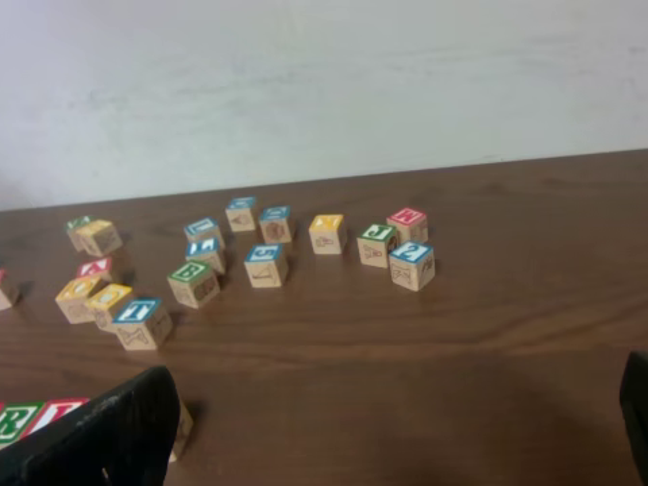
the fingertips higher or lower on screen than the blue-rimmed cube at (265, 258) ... lower
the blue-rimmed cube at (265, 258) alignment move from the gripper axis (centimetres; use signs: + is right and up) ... (-11.5, -11.1)
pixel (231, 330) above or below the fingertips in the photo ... above
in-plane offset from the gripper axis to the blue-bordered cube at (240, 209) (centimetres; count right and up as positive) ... (-17.2, -10.5)
